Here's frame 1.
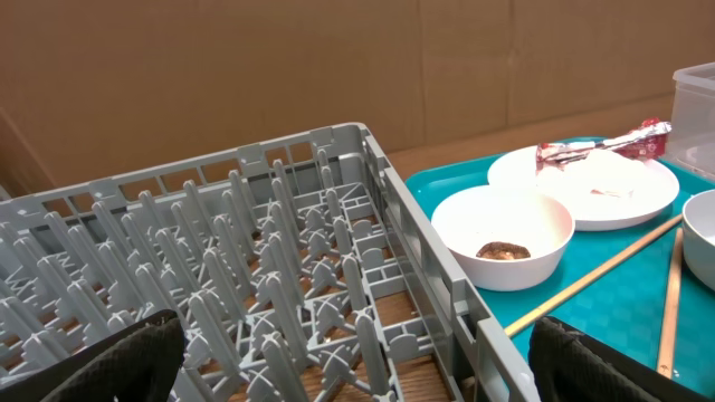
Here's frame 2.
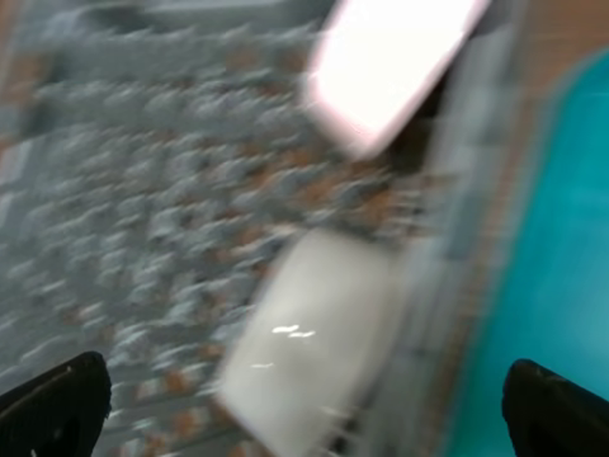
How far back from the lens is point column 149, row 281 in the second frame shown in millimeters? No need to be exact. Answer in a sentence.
The camera sees point column 149, row 281 in the second frame shown at a depth of 372 millimetres.
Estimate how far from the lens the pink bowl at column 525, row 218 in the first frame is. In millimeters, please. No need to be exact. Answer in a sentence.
The pink bowl at column 525, row 218 in the first frame lies at roughly 359 millimetres from the camera.
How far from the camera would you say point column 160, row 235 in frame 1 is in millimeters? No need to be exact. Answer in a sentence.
In camera coordinates, point column 160, row 235 in frame 1 has a depth of 333 millimetres.
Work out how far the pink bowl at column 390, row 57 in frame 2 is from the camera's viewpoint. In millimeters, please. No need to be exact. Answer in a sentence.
The estimated depth of the pink bowl at column 390, row 57 in frame 2 from the camera is 181 millimetres.
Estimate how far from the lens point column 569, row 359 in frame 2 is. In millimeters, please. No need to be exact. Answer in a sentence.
The distance from the camera to point column 569, row 359 in frame 2 is 228 millimetres.
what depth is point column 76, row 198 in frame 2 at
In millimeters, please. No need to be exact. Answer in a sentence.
Point column 76, row 198 in frame 2 has a depth from the camera of 435 millimetres.
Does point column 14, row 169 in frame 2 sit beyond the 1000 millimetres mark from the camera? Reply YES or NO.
NO
